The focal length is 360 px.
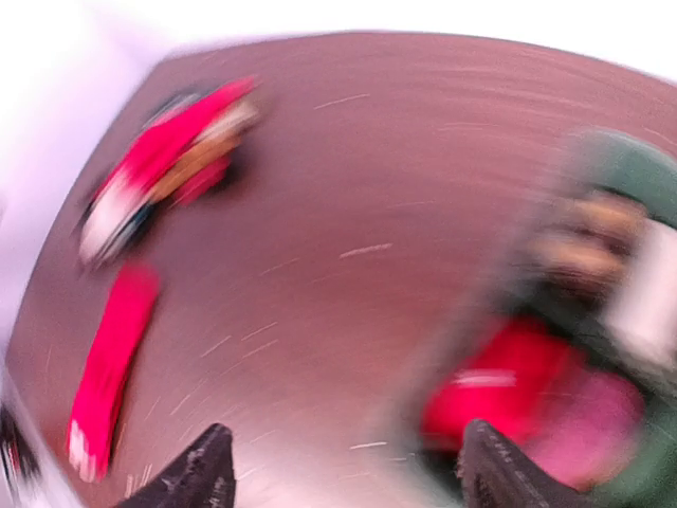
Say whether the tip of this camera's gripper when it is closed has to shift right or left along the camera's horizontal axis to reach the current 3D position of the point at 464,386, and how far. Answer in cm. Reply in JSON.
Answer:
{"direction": "right", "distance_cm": 6.4}

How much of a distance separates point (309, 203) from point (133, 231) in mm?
234

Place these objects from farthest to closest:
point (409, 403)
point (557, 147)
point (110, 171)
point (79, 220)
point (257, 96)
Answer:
1. point (110, 171)
2. point (79, 220)
3. point (257, 96)
4. point (557, 147)
5. point (409, 403)

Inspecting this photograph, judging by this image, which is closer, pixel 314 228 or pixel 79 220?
pixel 314 228

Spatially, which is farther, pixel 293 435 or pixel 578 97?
pixel 578 97

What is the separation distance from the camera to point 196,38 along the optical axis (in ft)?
1.717

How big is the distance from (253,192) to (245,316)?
0.129 m

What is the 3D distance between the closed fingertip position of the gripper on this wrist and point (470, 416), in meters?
0.106

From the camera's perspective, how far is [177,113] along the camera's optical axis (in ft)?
1.461

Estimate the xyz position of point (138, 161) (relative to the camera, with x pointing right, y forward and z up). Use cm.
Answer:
(-26.0, 39.6, 11.4)

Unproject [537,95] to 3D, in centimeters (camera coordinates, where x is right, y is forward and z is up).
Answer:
(18.8, 29.0, 15.0)

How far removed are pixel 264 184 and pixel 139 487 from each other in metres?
0.346

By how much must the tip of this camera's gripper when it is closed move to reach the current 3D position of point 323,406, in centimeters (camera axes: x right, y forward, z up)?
(-1.7, 16.1, -6.2)

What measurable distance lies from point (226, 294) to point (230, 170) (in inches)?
5.69

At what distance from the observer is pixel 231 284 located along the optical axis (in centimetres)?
32.3

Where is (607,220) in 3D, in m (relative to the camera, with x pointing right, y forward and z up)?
(0.167, 0.185, 0.019)

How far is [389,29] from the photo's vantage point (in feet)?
1.283

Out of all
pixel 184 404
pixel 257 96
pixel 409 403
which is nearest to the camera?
pixel 409 403

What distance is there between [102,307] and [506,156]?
1.570 ft

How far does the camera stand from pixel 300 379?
0.876ft

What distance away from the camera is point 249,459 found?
254 millimetres

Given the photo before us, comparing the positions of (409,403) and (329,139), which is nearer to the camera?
(409,403)

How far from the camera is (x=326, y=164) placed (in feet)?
1.109

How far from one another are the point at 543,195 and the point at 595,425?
7.14 inches

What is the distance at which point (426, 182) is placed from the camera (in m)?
0.295

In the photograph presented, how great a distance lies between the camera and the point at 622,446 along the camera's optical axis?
0.132 meters

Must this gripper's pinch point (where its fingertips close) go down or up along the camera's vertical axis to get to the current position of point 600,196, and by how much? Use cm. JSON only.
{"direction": "up", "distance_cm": 9.1}
